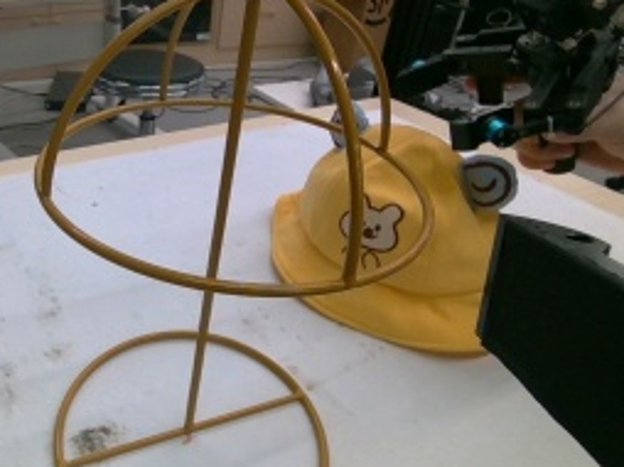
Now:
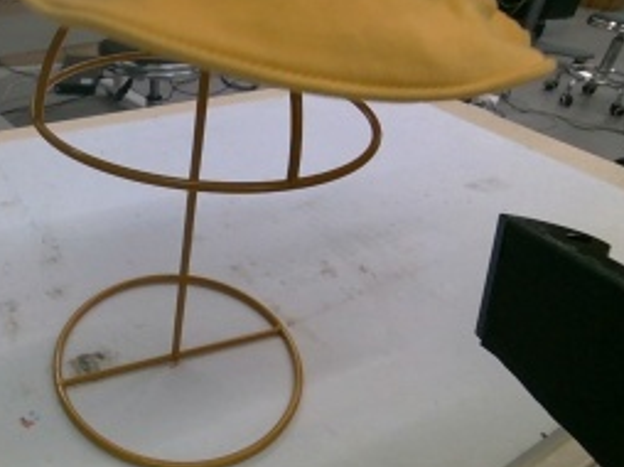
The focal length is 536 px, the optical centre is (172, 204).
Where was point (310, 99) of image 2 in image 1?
[314, 128]
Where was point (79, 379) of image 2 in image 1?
[82, 461]
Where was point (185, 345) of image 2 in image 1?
[199, 416]
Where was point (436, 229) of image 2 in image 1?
hidden
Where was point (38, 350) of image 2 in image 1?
[36, 424]
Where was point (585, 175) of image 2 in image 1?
[600, 211]
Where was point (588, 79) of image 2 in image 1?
hidden
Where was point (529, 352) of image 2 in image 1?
on the gripper
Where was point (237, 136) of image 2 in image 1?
[240, 169]
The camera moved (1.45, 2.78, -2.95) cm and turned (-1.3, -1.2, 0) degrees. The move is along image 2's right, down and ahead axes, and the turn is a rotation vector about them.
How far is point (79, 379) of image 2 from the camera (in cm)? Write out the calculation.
Same point in image 1: (82, 461)
Lens distortion: small
With the camera's turn undone = (82, 461) rotated by (1.3, 1.2, 0) degrees = (94, 445)
Shift in y = 445 − 379 = 66 px
Pixels from centre = 445 − 204 = 241 px
Depth = (focal length × move down − pixels from centre × move ahead) ÷ shift = (536 × 2.78 − 241 × (-2.95)) ÷ 66 = (1490.08 − (-710.95)) ÷ 66 = 2201.03 ÷ 66 = 33.3 cm
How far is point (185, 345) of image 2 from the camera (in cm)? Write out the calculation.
Same point in image 1: (199, 416)
Lens distortion: small
With the camera's turn undone = (199, 416) rotated by (1.3, 1.2, 0) degrees = (210, 402)
Shift in y = 402 − 345 = 57 px
Pixels from centre = 402 − 204 = 198 px
Depth = (focal length × move down − pixels from centre × move ahead) ÷ shift = (536 × 2.78 − 198 × (-2.95)) ÷ 57 = (1490.08 − (-584.1)) ÷ 57 = 2074.18 ÷ 57 = 36.4 cm
